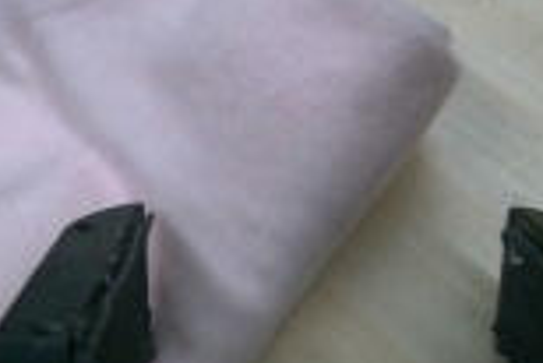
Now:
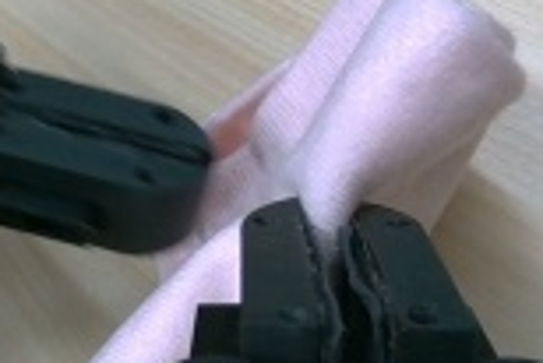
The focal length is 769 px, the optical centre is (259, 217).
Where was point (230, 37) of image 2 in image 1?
out of view
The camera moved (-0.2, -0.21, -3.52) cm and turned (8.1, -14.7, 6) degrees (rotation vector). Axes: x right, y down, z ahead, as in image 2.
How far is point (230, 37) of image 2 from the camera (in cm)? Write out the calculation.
Same point in image 1: out of view, so can't triangulate
Estimated depth ≈ 20.7 cm
